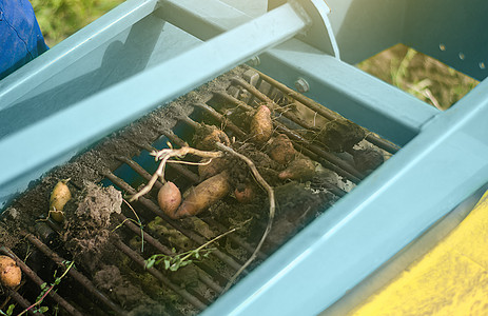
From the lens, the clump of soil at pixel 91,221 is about 1.3m away.
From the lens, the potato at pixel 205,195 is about 1.3m away.
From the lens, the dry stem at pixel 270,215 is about 1.2m away.
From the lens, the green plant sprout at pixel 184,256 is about 1.3m away.
